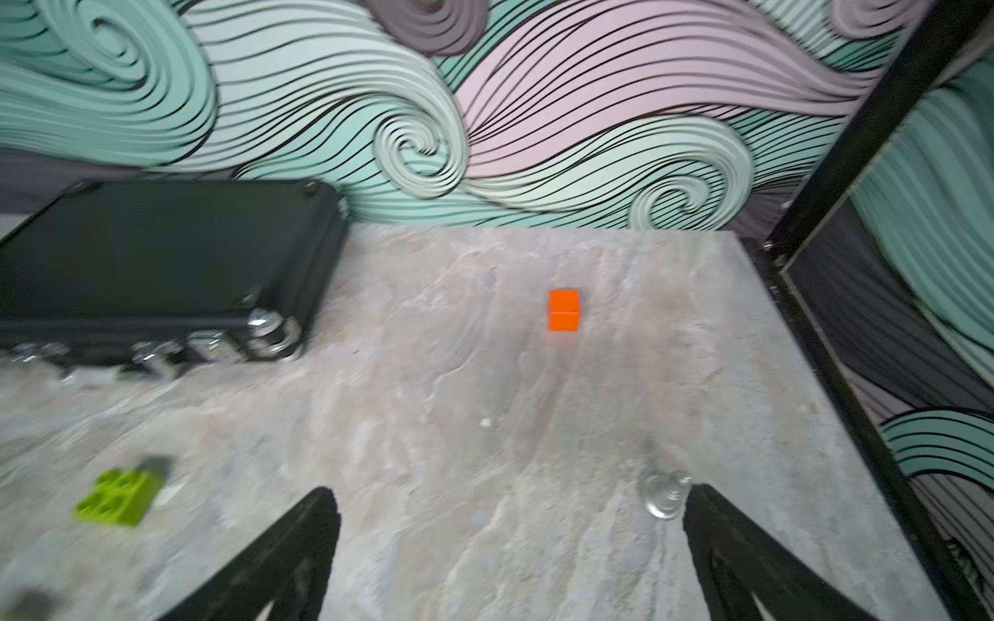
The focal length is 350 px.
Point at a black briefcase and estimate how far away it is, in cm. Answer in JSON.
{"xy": [162, 257], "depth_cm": 32.5}
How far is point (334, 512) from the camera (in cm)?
9.8
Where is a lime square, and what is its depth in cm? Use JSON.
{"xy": [119, 495], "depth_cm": 24.8}
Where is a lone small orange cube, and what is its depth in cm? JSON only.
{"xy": [563, 310], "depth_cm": 34.8}
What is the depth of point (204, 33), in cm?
34.0
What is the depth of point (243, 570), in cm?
6.8
